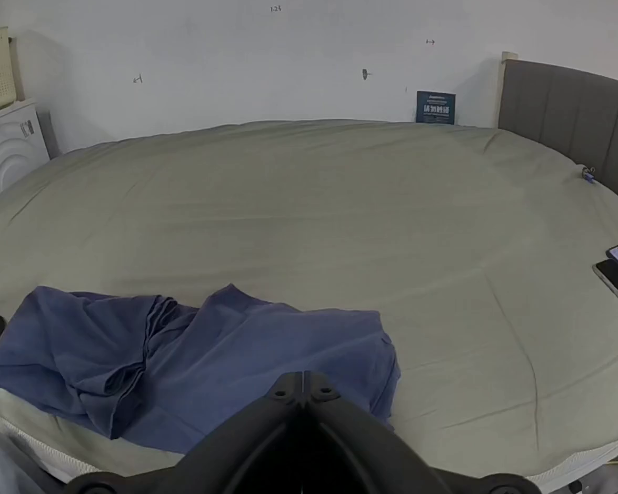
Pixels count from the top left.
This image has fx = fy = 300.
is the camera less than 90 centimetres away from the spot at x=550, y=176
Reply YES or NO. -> YES
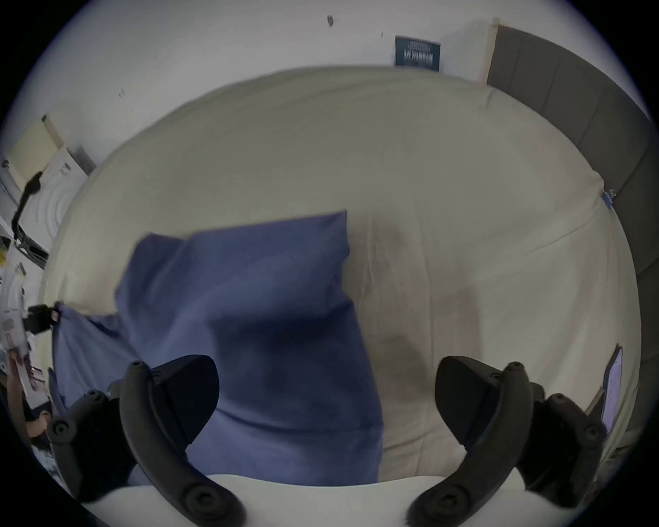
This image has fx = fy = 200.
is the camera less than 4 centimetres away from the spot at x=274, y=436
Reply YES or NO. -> NO
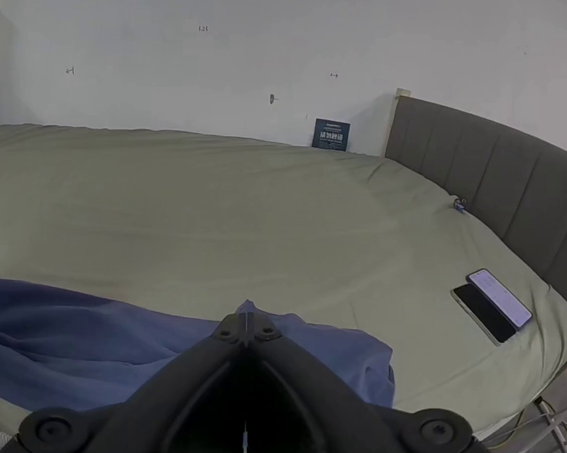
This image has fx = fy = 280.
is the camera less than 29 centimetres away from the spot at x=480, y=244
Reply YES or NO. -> NO
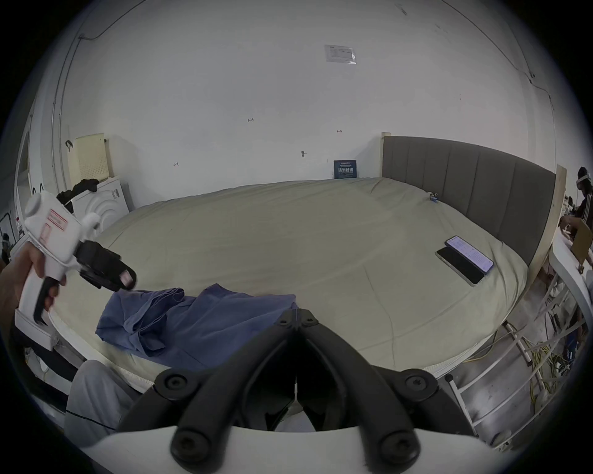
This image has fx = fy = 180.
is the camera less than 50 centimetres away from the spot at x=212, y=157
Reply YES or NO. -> NO
